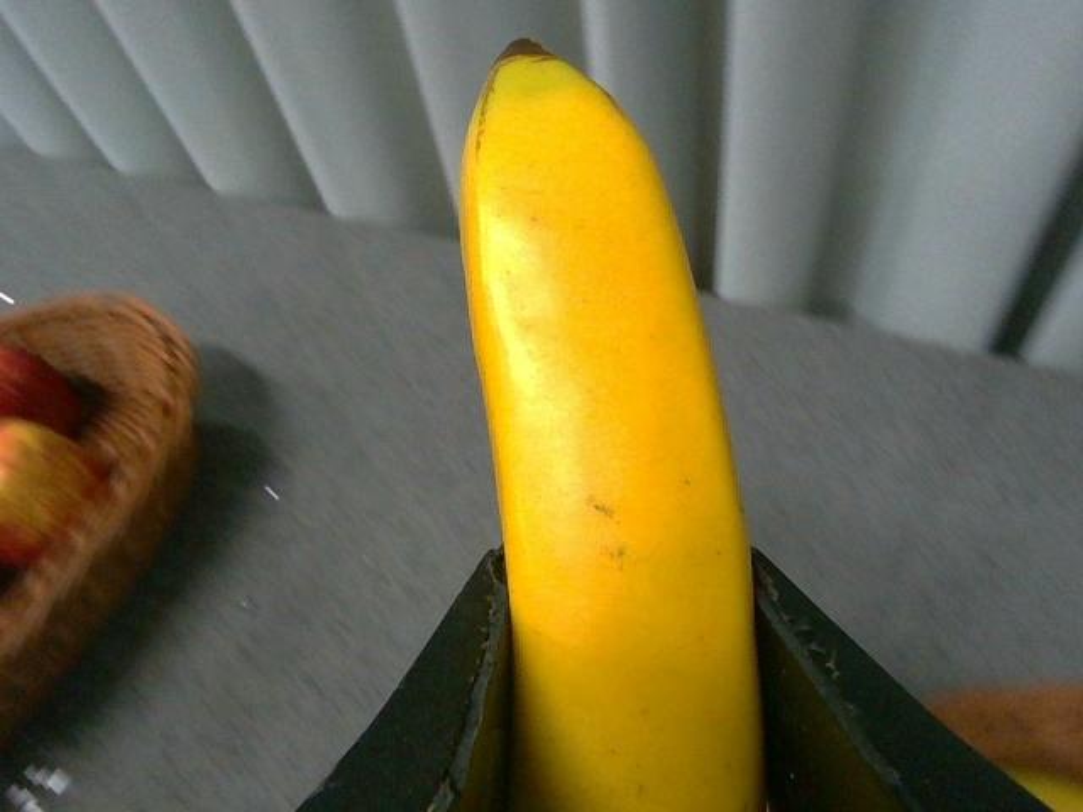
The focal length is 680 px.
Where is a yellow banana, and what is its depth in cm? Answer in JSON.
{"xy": [601, 474], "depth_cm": 7.9}
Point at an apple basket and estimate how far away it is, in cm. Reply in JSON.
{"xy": [83, 491], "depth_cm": 35.9}
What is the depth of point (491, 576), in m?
0.089
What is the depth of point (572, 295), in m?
0.085
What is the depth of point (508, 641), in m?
0.084
